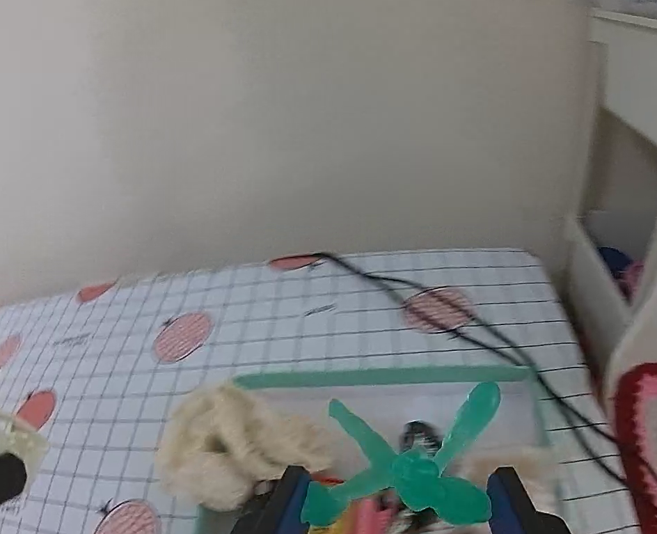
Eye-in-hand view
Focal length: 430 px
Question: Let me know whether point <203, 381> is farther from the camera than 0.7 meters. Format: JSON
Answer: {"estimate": false}

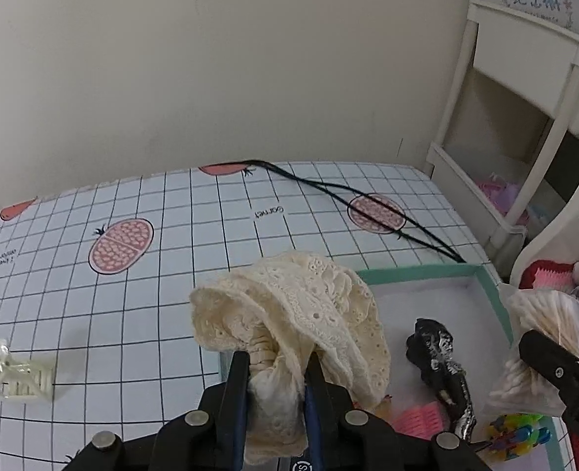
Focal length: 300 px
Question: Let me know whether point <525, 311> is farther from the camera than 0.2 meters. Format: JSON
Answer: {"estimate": false}

